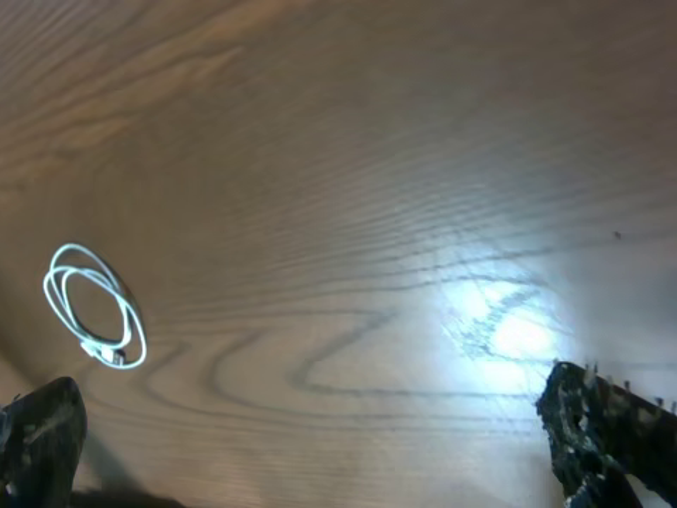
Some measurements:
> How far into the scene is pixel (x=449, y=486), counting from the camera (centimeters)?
32.9 centimeters.
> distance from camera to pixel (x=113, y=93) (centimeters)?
31.3 centimeters.
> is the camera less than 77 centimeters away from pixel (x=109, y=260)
Yes.
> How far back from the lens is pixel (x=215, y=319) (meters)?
0.360 meters.
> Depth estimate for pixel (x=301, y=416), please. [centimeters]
36.3 centimeters.
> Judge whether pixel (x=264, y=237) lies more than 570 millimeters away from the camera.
No.
